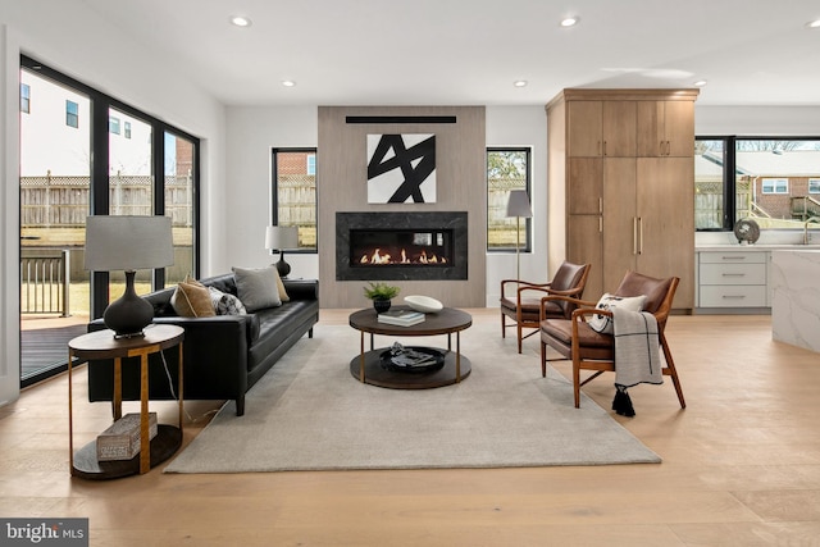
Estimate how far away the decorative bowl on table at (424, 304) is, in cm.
358.6
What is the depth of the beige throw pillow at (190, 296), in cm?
282.6
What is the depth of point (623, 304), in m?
2.88
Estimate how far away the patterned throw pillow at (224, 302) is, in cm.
319.9
